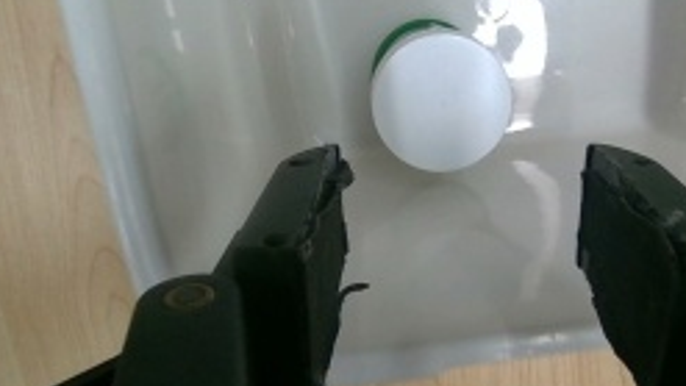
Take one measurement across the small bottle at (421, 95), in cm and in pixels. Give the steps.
Real span ~ 3.9 cm
Endpoints: (370, 95), (512, 95)
Span in the image = 512 - 370 = 142 px
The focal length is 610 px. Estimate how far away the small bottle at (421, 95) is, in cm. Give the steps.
Depth = focal length * real span / span in the image = 610 * 3.9 / 142 = 16.8 cm
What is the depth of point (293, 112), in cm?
22.7
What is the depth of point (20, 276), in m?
0.240
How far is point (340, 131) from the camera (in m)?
0.230
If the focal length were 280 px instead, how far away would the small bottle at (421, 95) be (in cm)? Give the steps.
Depth = focal length * real span / span in the image = 280 * 3.9 / 142 = 7.7 cm
